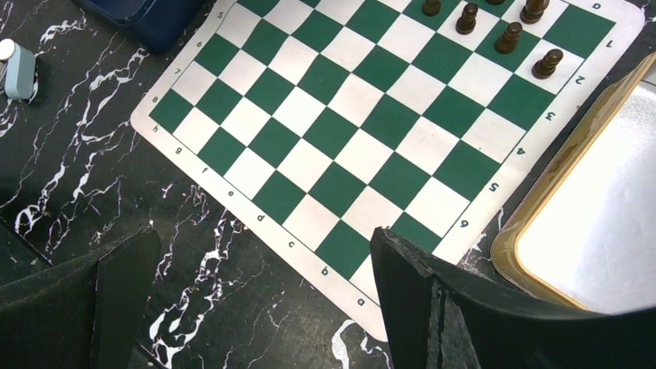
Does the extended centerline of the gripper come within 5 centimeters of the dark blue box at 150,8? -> No.
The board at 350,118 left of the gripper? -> No.
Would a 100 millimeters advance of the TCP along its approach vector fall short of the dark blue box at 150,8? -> Yes.
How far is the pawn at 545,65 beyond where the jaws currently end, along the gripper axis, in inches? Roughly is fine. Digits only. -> 7
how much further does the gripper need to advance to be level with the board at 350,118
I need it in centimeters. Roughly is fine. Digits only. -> 19
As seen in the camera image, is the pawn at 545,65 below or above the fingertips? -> Above.
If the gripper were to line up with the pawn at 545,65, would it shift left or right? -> right
